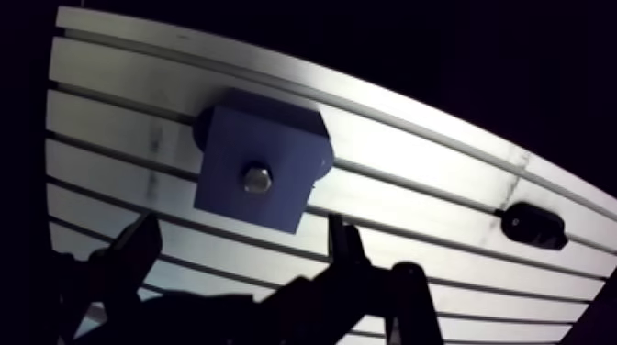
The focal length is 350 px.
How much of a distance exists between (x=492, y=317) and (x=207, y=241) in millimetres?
388

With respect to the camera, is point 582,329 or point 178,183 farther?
point 582,329

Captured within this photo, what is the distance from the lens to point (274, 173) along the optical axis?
0.227 metres

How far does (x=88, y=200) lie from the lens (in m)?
0.306

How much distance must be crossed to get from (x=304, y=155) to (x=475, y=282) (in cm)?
28.8

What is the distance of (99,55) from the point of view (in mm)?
249

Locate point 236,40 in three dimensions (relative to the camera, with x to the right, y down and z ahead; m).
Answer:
(-0.053, -0.110, 0.255)

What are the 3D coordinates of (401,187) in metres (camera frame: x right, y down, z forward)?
(0.089, 0.005, 0.316)

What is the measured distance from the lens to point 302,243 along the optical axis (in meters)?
0.336

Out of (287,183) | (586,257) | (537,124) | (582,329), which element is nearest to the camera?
(287,183)

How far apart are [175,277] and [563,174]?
0.443 metres

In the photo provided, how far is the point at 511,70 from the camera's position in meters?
0.270

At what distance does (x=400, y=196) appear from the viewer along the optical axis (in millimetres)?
319

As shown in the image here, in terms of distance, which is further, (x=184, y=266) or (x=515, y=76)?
(x=184, y=266)

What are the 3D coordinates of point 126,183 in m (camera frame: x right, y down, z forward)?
(-0.167, 0.001, 0.300)

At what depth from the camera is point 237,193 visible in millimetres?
232

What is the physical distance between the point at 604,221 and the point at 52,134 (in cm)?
67.4

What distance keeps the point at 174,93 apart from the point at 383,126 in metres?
0.175

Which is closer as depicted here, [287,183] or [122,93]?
[287,183]

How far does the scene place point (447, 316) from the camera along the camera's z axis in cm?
40.0

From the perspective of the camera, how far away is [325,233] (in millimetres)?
331

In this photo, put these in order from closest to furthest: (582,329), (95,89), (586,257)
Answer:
(95,89) → (586,257) → (582,329)

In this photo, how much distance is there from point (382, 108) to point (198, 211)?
0.188m
